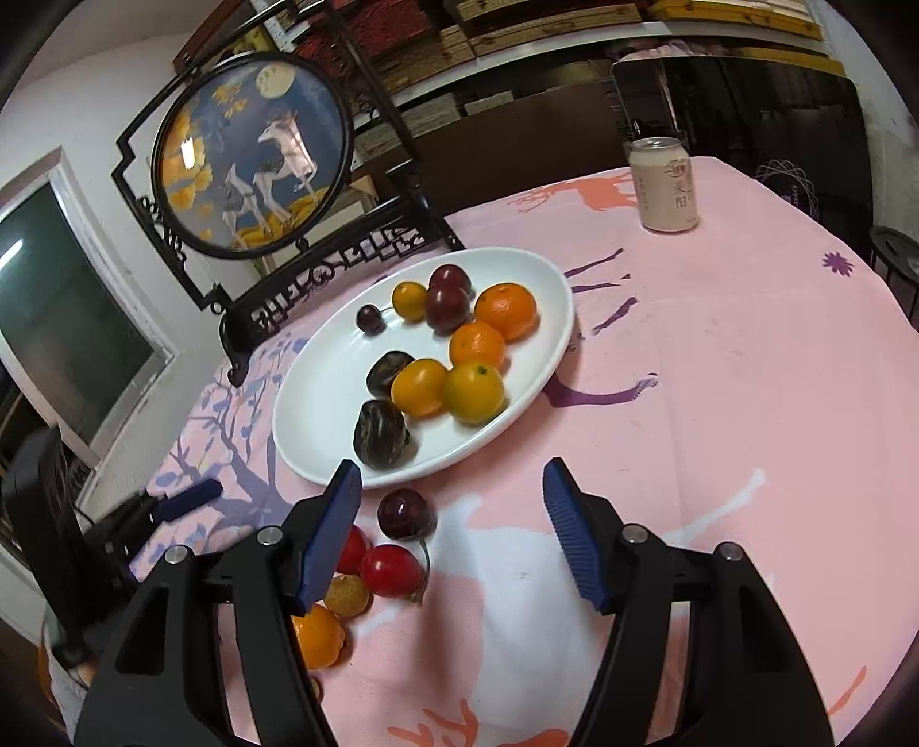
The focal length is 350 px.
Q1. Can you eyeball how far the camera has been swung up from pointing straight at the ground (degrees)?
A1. 52 deg

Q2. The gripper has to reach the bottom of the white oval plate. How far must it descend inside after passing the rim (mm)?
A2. 30 mm

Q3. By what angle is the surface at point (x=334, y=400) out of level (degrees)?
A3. 7 deg

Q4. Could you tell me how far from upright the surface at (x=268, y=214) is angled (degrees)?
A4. 2 deg

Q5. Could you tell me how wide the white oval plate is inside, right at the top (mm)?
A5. 247 mm

